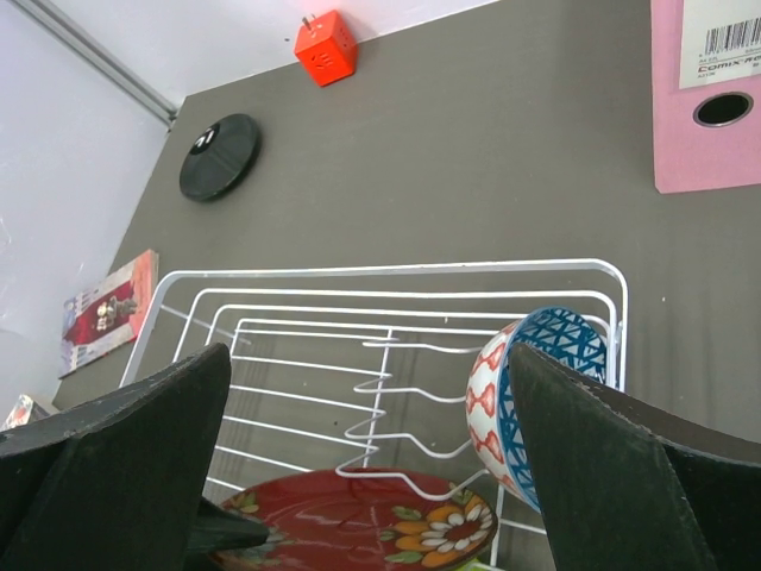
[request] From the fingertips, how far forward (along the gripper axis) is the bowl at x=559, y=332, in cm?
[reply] 8.2 centimeters
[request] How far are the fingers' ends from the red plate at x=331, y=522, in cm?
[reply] 16.3 centimeters
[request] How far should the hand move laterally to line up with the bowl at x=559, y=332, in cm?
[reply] 11.3 centimeters to the right
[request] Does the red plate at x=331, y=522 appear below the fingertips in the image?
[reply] yes
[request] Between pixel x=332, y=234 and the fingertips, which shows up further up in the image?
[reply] pixel x=332, y=234
